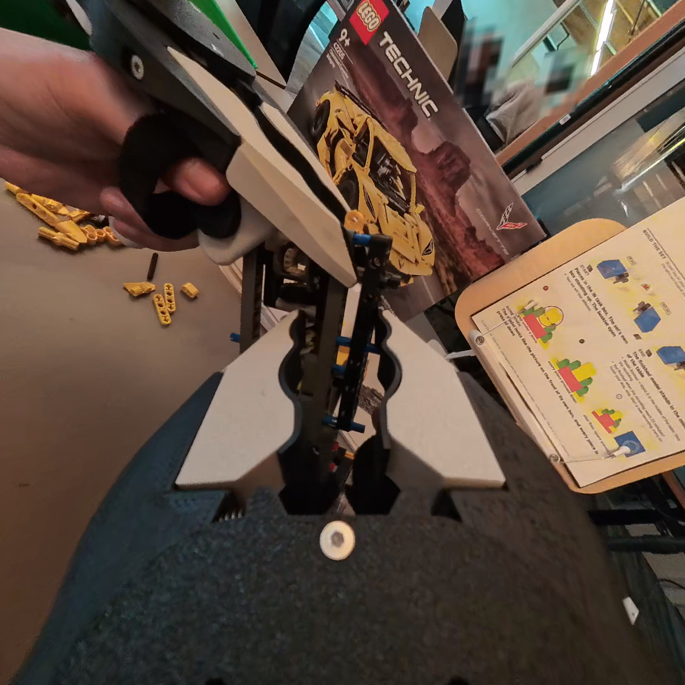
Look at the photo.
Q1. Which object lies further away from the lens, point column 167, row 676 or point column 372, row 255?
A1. Point column 372, row 255 is the farther one.

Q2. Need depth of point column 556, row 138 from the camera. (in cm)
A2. Somewhere near 118.1 centimeters.

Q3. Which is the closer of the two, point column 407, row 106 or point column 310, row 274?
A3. It looks like point column 310, row 274 is nearer.

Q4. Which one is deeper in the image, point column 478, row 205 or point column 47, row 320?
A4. Point column 478, row 205 is more distant.

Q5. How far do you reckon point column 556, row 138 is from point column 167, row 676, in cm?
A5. approx 170.2 centimeters

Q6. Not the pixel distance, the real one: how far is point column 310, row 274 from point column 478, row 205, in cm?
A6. Around 33.6 centimeters, point to point.

